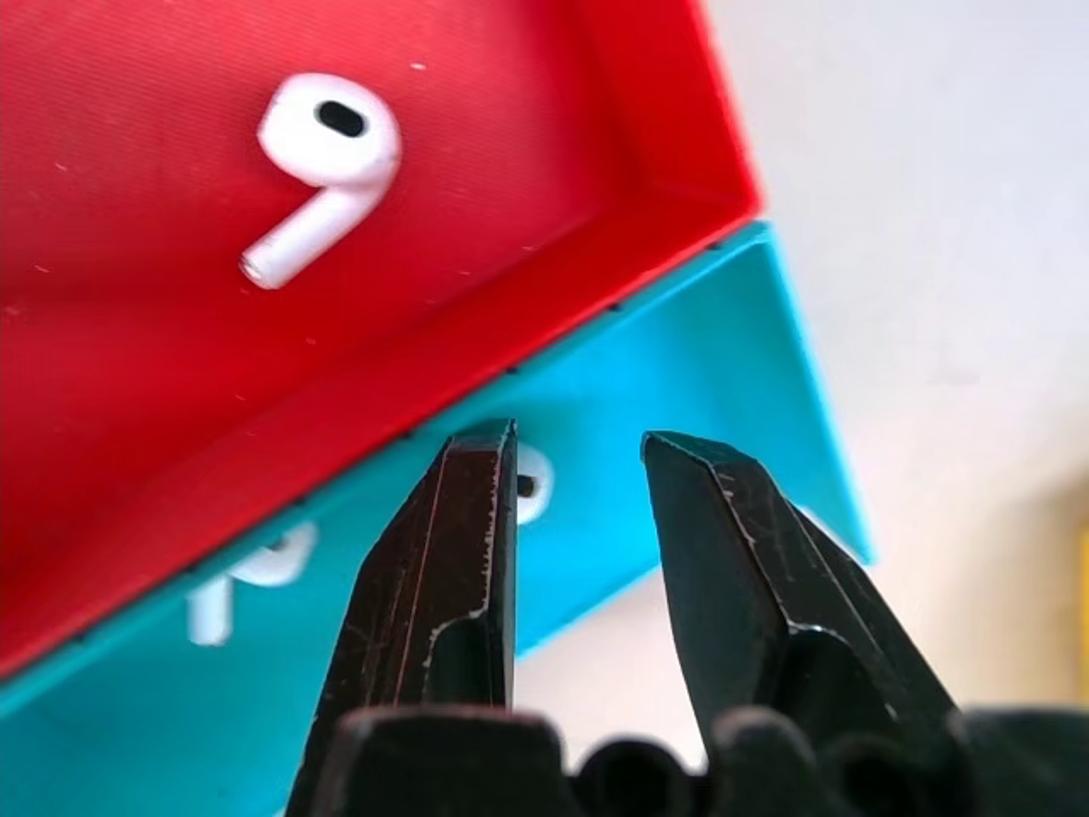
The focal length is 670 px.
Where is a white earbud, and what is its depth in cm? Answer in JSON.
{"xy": [319, 169], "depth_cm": 9.2}
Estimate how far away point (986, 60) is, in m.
0.13
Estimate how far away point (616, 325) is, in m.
0.09
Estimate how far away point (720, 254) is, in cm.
9.3
